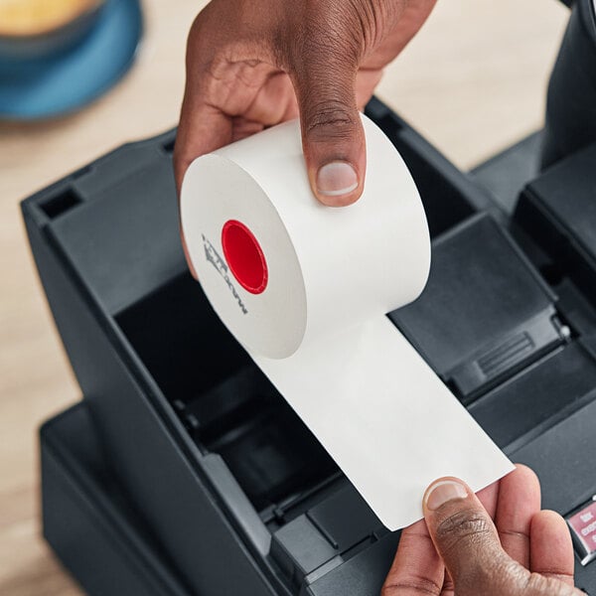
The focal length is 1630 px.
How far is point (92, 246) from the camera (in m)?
0.554
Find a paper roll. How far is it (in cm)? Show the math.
Position in the image: (333, 310)
Edges: (237, 143), (419, 516)
Size in pixels = sqrt((419 - 237)^2 + (516 - 143)^2) = 415 px
Physical size: about 12.9 cm
Depth = focal length * physical size / size in pixels = 1630 * 12.9 / 415 = 50.7 cm
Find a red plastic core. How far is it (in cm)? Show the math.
Position in the image: (244, 256)
Edges: (228, 221), (260, 292)
Size in pixels = sqrt((260 - 228)^2 + (292 - 221)^2) = 78 px
Physical size: about 2.5 cm
Depth = focal length * physical size / size in pixels = 1630 * 2.5 / 78 = 52.2 cm
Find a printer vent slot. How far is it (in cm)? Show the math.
Position in the image: (506, 355)
Edges: (481, 370), (530, 339)
Size in pixels = sqrt((530 - 481)^2 + (370 - 339)^2) = 58 px
Physical size: about 1.9 cm
Depth = focal length * physical size / size in pixels = 1630 * 1.9 / 58 = 53.4 cm
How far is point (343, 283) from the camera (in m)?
0.490
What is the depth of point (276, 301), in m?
0.504
